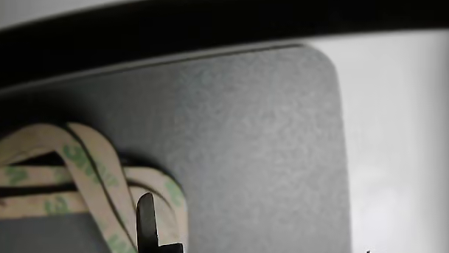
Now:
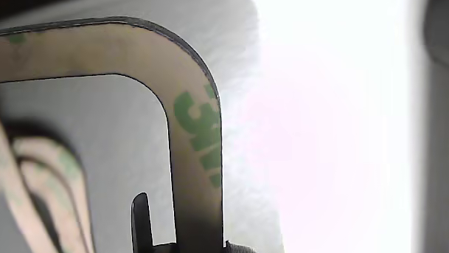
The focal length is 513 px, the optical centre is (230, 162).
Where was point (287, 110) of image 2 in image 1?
[368, 157]
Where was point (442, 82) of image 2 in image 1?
out of view
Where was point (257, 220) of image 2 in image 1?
out of view
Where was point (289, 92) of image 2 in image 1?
[372, 141]
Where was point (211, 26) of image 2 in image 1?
[318, 76]
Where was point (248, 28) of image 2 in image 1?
[347, 81]
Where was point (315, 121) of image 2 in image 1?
[389, 168]
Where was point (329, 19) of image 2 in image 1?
[409, 81]
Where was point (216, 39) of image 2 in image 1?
[320, 88]
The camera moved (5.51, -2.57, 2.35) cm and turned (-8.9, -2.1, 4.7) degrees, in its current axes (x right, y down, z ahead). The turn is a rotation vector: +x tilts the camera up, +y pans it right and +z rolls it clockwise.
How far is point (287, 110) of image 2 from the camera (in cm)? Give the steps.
In image 1: (368, 157)
Lens distortion: too large to triangulate
Depth by eye ≈ 23.3 cm
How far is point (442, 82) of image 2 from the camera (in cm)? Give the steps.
In image 1: out of view, so can't triangulate
Depth by eye ≈ 23.6 cm
